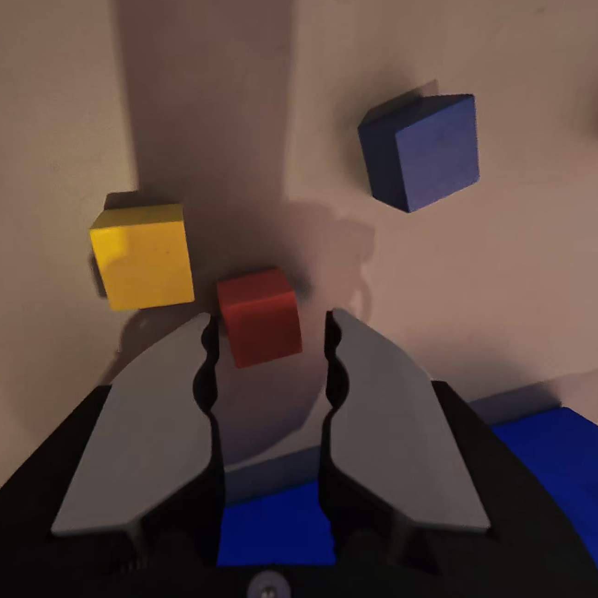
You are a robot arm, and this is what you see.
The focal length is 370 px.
Work out whether point x=27, y=42 or point x=593, y=565 is the more distant one. Format: JSON Answer: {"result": "point x=27, y=42"}
What's the distance to point x=316, y=295 from the camera position? Answer in cm. No need to be exact. Format: JSON Answer: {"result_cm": 16}
Camera-wise, point x=577, y=472 or point x=306, y=48, which is closer? Format: JSON Answer: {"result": "point x=306, y=48"}
Depth estimate for point x=214, y=184, please. Answer in cm. No need to be exact. Format: JSON Answer: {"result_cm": 13}
Depth estimate for point x=162, y=367, please. Answer in cm. No need to be exact. Format: JSON Answer: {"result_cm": 10}
